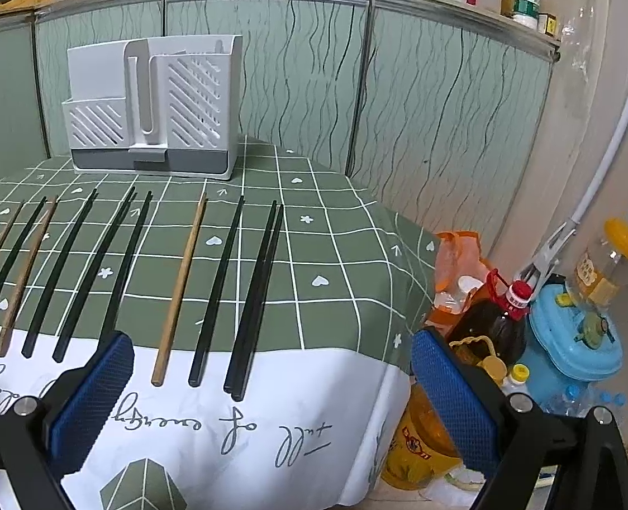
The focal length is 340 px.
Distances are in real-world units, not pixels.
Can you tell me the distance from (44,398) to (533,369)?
748mm

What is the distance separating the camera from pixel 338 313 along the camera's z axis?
27.7 cm

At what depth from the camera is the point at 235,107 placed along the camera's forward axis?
39.6 cm

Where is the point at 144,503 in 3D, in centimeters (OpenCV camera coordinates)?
(-8.4, 13.6, 13.1)

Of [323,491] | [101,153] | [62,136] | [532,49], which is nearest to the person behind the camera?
[323,491]

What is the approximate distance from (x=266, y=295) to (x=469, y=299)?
47.1 cm

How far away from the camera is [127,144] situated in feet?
1.256

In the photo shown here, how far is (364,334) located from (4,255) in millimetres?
368

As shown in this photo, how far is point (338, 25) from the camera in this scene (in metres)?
0.584

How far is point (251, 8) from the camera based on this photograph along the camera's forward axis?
570mm

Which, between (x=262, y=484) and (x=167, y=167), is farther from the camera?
(x=167, y=167)

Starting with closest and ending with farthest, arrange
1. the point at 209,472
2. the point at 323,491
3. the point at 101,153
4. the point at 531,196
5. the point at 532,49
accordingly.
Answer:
the point at 209,472
the point at 323,491
the point at 101,153
the point at 532,49
the point at 531,196

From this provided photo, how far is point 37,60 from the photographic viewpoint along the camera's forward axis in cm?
61.5

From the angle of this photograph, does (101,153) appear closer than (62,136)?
Yes

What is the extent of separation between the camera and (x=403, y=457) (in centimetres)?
47.1

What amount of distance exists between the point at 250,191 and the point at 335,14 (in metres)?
0.451

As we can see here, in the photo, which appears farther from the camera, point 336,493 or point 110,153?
point 110,153

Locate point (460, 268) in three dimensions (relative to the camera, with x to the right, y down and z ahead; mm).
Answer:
(336, 33, 738)

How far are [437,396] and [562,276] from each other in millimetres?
778

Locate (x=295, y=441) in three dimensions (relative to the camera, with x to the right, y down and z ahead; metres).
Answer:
(-0.009, 0.118, 0.195)

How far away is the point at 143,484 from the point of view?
0.457ft

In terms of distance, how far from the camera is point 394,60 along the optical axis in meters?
0.606

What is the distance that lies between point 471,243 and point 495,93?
348 millimetres
